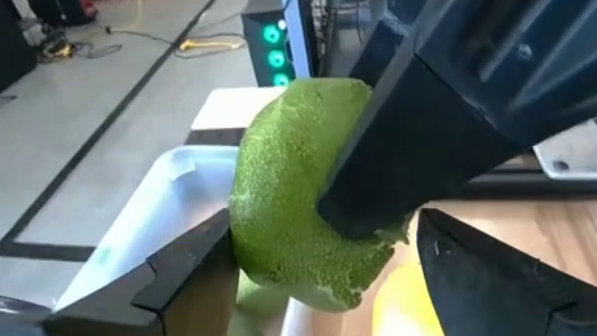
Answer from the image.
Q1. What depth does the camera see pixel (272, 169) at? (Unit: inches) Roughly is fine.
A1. 4 in from the camera.

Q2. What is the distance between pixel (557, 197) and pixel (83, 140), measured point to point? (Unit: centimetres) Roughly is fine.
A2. Looks like 230 cm.

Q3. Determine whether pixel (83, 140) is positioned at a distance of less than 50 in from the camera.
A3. nope

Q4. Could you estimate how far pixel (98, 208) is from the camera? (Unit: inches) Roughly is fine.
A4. 68 in, roughly.

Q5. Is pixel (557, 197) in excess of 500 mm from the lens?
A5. nope

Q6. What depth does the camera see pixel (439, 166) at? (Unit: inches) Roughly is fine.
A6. 3 in or so.

